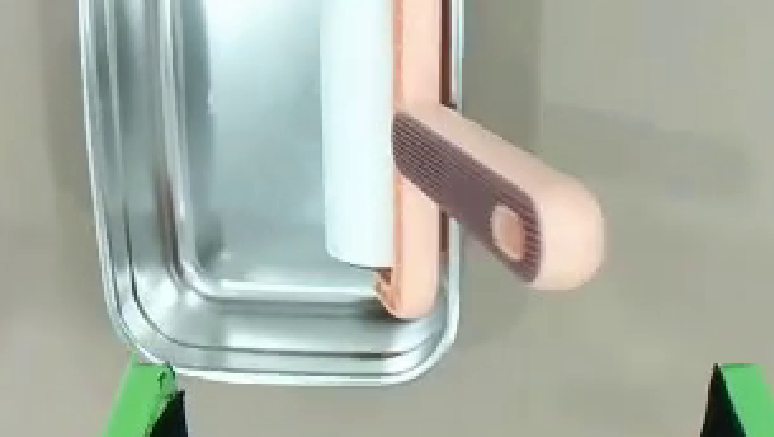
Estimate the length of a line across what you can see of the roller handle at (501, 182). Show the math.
Actual span ~ 2.4 cm
Edge pixels: (465, 227), (524, 154)
Span in the image = sqrt((524 - 465)**2 + (227 - 154)**2) = 94 px
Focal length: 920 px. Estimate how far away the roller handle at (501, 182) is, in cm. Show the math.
Distance from the camera = focal length * actual span / span in the image = 920 * 2.4 / 94 = 23.5 cm
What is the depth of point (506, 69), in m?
0.34
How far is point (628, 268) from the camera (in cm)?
36.0
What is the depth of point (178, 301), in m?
0.35
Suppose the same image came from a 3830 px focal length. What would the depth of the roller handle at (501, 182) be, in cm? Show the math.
Distance from the camera = focal length * actual span / span in the image = 3830 * 2.4 / 94 = 97.8 cm
